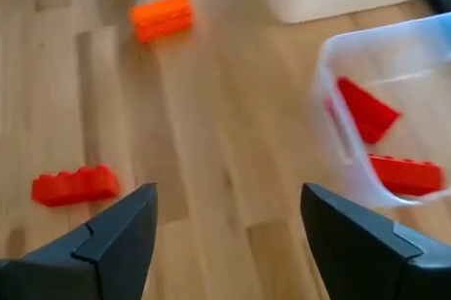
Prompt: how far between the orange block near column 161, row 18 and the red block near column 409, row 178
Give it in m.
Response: 0.277 metres

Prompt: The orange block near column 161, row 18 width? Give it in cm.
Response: 3.4 centimetres

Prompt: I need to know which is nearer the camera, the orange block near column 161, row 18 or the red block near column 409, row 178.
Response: the red block

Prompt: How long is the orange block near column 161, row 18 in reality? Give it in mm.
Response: 63 millimetres

